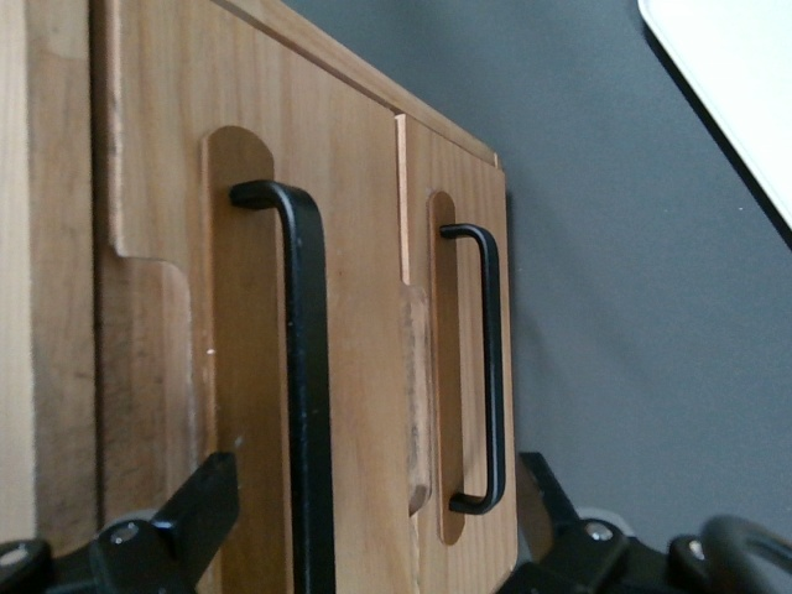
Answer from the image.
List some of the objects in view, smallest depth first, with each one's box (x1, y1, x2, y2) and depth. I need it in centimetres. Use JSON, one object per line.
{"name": "wooden cabinet", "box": [14, 0, 516, 594], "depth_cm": 15.0}
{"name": "white panel", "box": [639, 0, 792, 226], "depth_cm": 30.8}

